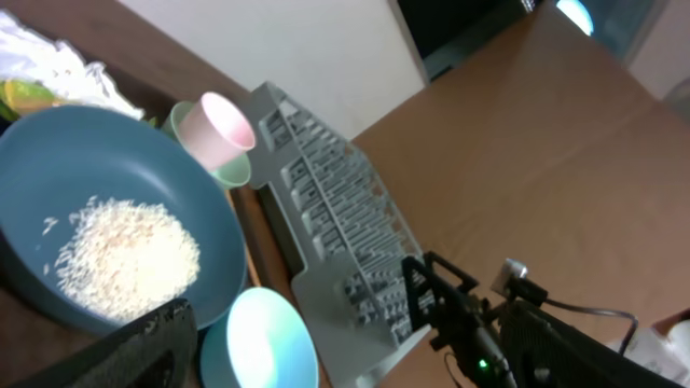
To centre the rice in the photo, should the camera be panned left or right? Left.
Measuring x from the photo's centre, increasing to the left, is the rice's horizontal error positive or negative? Positive.
